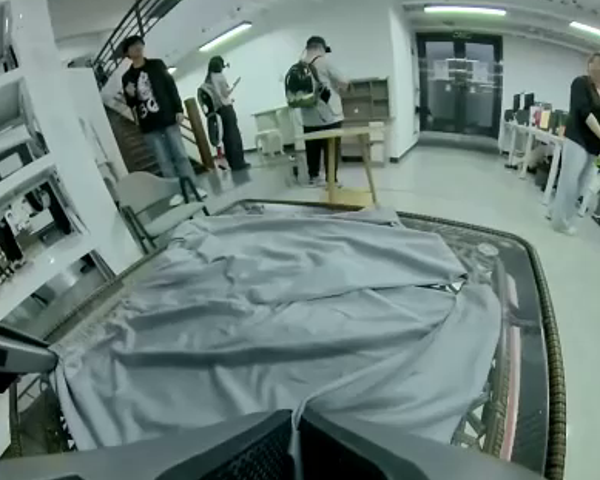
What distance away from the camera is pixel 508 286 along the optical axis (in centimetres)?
21.9

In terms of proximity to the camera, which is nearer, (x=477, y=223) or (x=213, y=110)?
(x=477, y=223)

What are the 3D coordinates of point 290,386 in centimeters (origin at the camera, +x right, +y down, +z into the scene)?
(-0.7, 11.0, 15.2)

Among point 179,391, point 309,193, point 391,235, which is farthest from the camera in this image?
point 309,193

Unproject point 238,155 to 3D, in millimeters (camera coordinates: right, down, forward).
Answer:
(-897, -1279, 3447)

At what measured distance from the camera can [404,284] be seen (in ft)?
0.760

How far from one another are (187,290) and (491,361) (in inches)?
13.58

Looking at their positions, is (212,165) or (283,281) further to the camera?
(212,165)

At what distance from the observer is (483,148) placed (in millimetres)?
4498

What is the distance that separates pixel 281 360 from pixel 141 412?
135mm

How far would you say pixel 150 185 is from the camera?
154.3 cm

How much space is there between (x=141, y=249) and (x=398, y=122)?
12.551ft

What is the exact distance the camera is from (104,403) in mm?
147

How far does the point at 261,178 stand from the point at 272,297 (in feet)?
8.856

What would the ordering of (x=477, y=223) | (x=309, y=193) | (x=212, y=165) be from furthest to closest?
(x=212, y=165) > (x=309, y=193) > (x=477, y=223)

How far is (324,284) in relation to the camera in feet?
0.811

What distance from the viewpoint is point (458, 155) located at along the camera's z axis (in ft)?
13.160

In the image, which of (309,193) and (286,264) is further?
(309,193)

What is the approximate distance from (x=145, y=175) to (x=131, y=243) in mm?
499

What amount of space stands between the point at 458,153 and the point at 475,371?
5.294m

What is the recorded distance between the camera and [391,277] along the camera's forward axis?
0.244m

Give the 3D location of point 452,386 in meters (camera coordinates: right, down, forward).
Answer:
(0.113, 0.100, 0.129)

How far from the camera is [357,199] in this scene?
1605 mm
